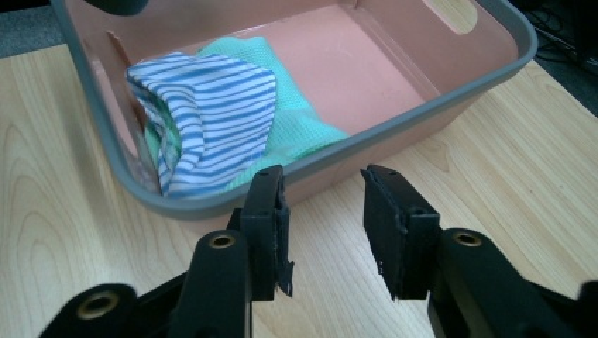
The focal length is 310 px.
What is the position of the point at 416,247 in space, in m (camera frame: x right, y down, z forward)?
(0.028, 0.019, 0.073)

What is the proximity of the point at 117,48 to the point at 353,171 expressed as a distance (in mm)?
210

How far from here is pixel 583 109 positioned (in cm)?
30.7

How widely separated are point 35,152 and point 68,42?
0.11m

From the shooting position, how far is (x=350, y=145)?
156 mm

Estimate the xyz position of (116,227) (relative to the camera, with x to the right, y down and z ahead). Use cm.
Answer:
(-12.3, 4.0, 20.5)

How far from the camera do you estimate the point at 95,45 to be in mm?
209

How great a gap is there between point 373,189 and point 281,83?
174mm

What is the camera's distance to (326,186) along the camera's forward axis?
23.0 cm

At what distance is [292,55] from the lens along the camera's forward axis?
0.948 feet

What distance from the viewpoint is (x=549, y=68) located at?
1.34 meters

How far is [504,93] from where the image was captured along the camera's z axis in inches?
11.96

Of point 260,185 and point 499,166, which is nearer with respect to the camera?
point 260,185

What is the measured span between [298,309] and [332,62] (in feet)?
0.71

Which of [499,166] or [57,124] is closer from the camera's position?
[57,124]

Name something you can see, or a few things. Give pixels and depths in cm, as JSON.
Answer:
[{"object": "striped cloth", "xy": [212, 120], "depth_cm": 21.1}, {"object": "green cloth", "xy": [296, 120], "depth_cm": 22.2}]

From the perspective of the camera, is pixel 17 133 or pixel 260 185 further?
pixel 17 133

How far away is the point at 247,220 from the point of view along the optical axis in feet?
0.24
